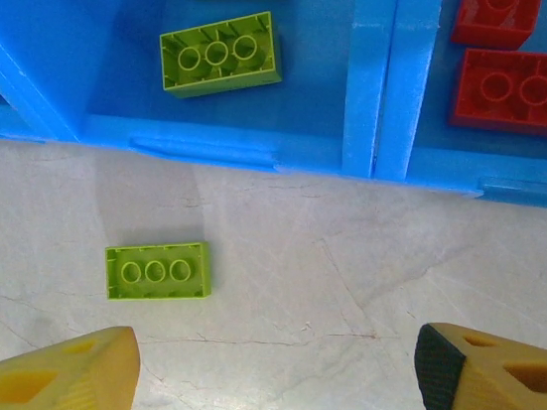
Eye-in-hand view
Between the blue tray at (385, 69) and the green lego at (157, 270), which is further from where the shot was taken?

green lego

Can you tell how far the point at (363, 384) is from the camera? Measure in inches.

8.3

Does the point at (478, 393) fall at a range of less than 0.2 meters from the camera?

yes

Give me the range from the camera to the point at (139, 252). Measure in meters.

0.233

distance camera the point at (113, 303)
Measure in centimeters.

24.8

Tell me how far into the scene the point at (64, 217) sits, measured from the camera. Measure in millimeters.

258

